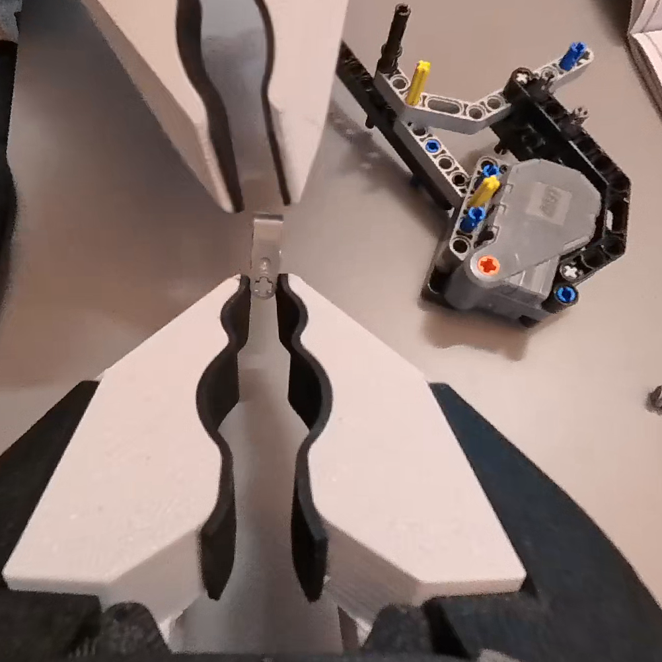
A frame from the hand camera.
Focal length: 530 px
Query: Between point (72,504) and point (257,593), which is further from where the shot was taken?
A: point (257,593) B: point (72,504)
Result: A
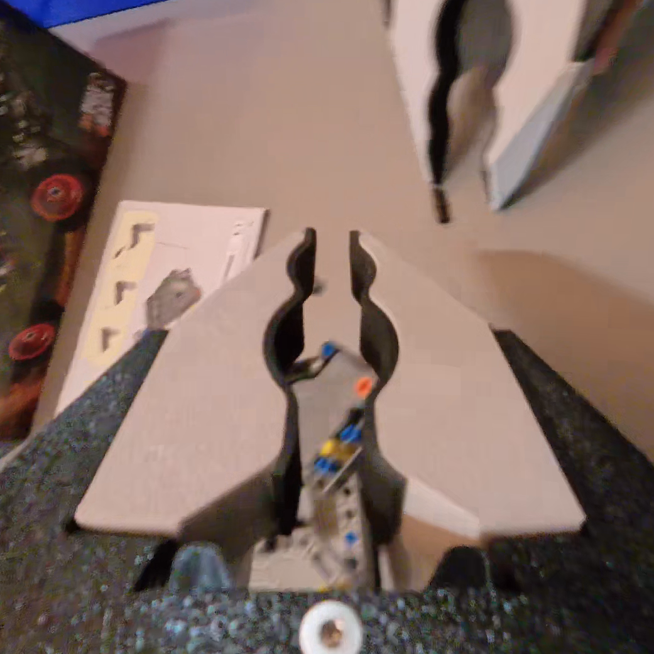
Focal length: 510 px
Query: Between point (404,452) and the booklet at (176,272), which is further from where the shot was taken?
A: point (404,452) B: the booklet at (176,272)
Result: B
